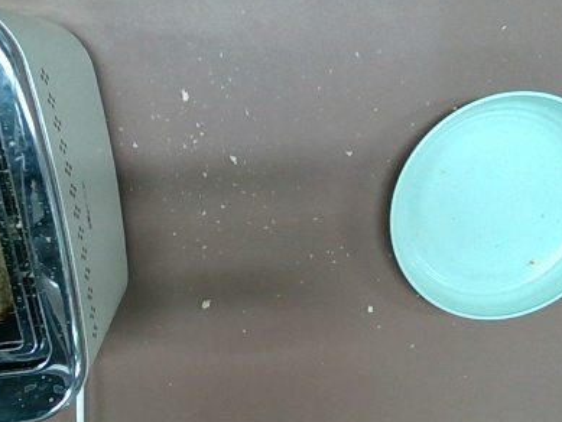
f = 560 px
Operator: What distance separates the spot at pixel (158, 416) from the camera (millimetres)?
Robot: 529 mm
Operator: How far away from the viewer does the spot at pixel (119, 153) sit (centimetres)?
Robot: 46.4 cm
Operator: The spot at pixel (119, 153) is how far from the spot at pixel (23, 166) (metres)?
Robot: 0.183 m
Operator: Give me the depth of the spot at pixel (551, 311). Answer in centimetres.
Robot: 54.5 cm
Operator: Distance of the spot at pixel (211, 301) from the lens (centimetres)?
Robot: 50.5 cm
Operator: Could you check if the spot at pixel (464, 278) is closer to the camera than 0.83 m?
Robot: yes
